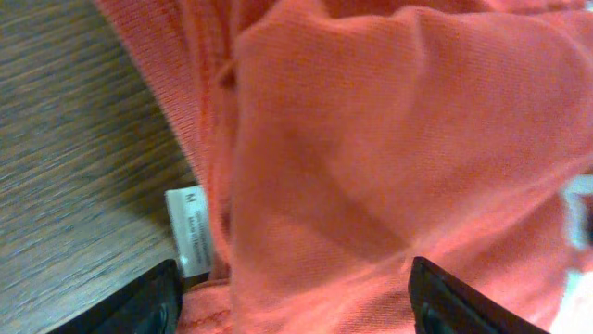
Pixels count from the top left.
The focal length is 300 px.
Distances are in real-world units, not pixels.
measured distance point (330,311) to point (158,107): 9.1 cm
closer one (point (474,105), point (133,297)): point (133,297)
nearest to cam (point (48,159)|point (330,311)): point (48,159)
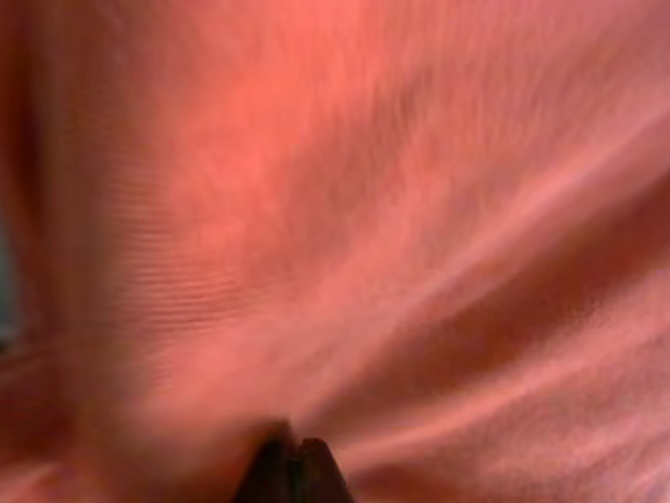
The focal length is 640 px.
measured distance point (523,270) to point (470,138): 2.9 cm
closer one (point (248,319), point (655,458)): point (248,319)
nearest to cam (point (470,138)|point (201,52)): point (201,52)
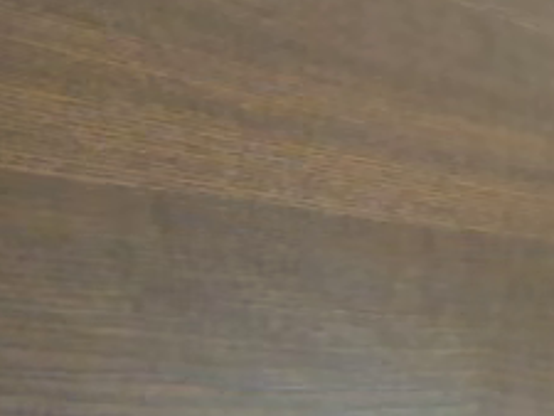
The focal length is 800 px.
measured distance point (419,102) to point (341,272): 9.9 cm
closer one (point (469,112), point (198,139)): point (198,139)
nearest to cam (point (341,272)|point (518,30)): point (341,272)
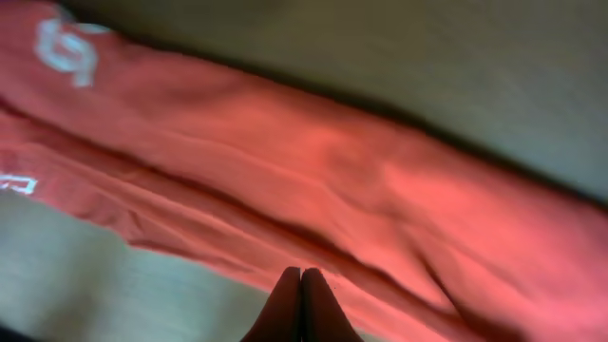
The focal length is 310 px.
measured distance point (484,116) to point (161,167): 20.4 cm
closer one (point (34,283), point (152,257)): point (152,257)
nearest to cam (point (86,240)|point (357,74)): point (357,74)
